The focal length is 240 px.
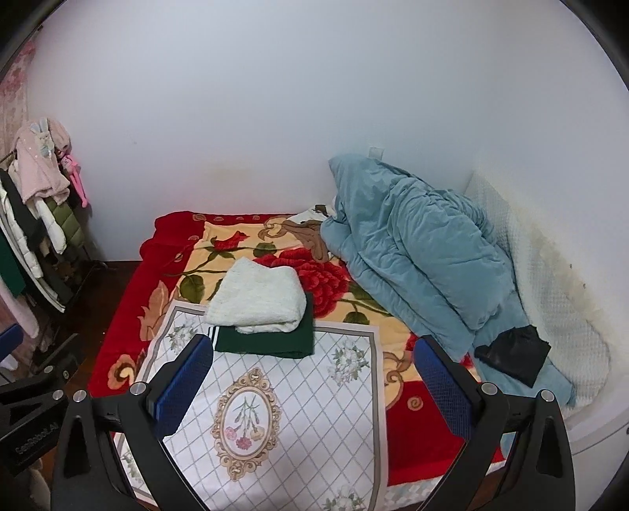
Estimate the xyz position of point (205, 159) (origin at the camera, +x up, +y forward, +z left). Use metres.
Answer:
(0.569, 1.102, 0.566)

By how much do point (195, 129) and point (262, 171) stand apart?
437 millimetres

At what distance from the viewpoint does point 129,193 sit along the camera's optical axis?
1152mm

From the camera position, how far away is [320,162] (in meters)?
1.182

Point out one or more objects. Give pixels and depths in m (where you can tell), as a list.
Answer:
- rumpled teal quilt [412, 251]: 0.841 m
- small black garment [513, 353]

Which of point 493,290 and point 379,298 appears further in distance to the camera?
point 379,298

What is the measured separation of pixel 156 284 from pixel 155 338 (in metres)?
0.282

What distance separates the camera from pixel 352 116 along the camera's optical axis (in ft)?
3.298

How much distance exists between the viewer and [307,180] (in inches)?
49.37

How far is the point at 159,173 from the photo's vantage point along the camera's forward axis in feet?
3.619

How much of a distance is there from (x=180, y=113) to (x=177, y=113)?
0.014m

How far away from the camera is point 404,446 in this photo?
1.891ft

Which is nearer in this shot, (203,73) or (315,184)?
(203,73)

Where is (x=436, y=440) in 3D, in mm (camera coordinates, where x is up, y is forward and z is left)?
(-590, 576, -422)

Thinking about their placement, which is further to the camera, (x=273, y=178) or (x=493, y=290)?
(x=273, y=178)

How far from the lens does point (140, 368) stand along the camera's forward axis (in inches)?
26.87

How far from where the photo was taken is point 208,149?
1065 millimetres

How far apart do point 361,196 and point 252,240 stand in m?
0.586
